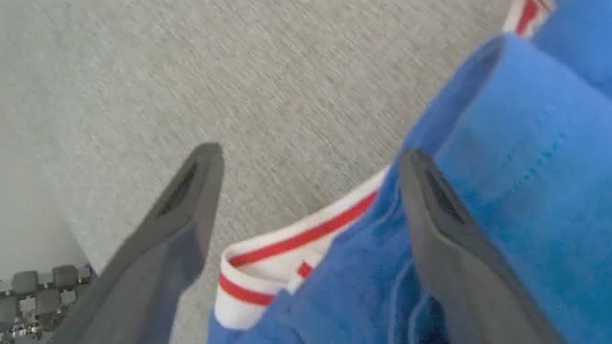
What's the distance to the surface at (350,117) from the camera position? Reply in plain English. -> Its depth is about 6.1 inches.
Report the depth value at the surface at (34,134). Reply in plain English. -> 8.7 inches or so.
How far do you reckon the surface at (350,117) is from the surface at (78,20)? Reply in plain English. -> Best guess: 5.9 inches.
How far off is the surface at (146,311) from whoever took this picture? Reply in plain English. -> I'd say 2.6 inches.
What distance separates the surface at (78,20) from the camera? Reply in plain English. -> It's roughly 8.2 inches from the lens.
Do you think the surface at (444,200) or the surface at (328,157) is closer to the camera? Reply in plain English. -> The surface at (444,200) is closer to the camera.
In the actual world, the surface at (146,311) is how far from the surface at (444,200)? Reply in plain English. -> Looks like 2.3 inches.
